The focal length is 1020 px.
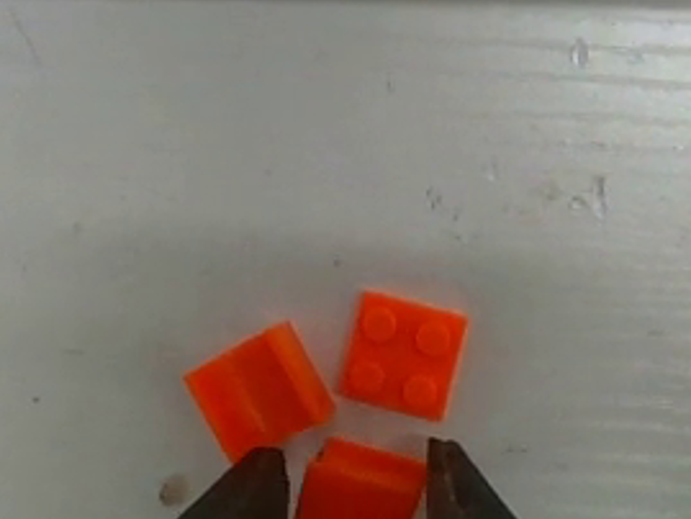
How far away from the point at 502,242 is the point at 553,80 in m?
0.024

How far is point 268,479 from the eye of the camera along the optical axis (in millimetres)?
132

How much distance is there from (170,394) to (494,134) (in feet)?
0.206

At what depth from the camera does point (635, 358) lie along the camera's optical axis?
0.144 m

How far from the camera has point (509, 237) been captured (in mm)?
147

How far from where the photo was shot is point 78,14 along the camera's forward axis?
0.514 feet

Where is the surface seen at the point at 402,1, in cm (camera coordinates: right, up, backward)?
(0.8, 3.7, -14.8)

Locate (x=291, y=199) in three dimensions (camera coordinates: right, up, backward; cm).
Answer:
(-0.8, 0.9, -15.2)

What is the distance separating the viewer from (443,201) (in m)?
0.148

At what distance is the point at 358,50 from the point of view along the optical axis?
14.9 centimetres

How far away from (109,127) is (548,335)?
0.239 ft

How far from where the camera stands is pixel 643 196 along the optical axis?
14.3 centimetres

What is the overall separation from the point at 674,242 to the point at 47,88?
0.096 m

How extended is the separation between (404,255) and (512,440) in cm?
3.2

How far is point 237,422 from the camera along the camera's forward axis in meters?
0.150

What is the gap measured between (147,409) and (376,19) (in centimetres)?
6.8

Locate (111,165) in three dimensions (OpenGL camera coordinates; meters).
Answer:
(-0.035, 0.014, -0.157)

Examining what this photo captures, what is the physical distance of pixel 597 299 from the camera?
0.475 feet
